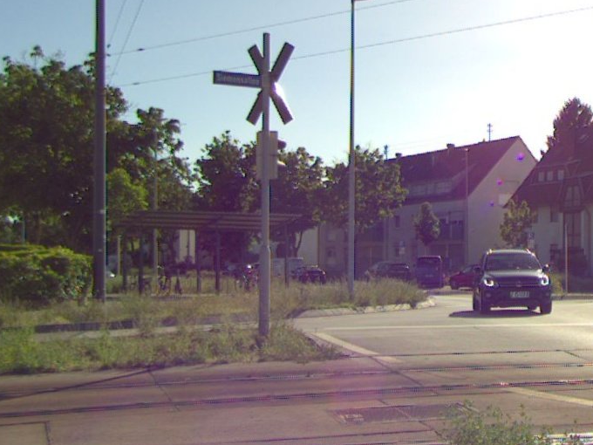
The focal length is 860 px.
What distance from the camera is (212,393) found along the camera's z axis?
29.6 feet

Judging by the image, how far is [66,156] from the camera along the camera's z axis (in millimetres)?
48906

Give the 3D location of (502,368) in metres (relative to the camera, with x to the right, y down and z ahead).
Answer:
(2.54, 1.74, 10.33)

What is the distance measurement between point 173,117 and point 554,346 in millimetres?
39763

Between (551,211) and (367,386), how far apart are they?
56359 millimetres

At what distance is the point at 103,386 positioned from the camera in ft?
31.4

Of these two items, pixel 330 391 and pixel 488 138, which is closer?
pixel 330 391

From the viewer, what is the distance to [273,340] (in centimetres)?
1275

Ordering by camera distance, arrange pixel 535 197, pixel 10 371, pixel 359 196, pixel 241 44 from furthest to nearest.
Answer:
pixel 359 196, pixel 535 197, pixel 241 44, pixel 10 371

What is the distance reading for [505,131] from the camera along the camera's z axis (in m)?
75.5

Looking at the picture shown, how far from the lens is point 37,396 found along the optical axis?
907cm

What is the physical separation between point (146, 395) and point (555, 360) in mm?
5156

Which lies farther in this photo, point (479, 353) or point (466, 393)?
point (479, 353)

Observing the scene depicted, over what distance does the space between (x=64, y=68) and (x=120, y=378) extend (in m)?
39.7

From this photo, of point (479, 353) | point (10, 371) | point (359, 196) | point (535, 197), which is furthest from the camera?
point (359, 196)

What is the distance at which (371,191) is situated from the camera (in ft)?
226

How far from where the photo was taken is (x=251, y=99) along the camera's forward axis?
14.0 metres

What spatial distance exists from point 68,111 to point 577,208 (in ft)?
110

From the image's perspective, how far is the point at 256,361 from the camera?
1145 cm

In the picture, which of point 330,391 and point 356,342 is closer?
point 330,391

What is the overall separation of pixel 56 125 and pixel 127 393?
39115 mm

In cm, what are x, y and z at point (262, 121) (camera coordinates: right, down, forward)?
(-48, -150, 1380)

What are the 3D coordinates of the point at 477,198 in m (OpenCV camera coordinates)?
(15.56, -2.02, 72.52)
